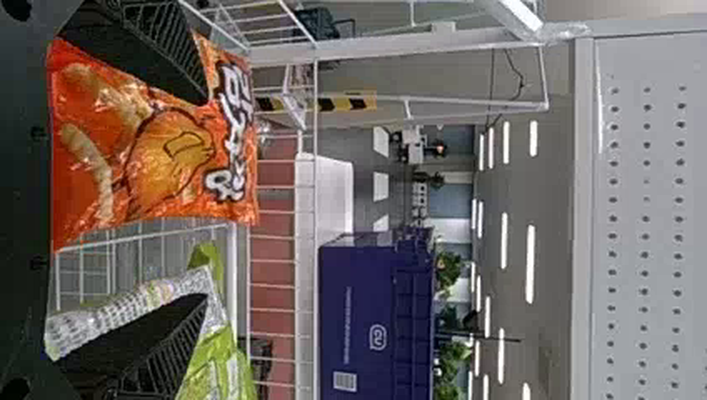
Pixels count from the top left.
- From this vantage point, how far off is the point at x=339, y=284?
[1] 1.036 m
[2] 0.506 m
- [1]
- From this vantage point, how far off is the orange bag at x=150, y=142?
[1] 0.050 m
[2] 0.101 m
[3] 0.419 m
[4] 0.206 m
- [4]
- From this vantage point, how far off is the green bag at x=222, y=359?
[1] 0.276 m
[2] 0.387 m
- [1]
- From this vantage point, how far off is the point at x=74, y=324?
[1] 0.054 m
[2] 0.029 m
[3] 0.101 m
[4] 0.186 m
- [4]
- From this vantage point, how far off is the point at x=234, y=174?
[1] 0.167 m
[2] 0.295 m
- [2]
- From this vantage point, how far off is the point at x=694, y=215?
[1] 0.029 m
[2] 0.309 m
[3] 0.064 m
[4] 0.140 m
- [2]
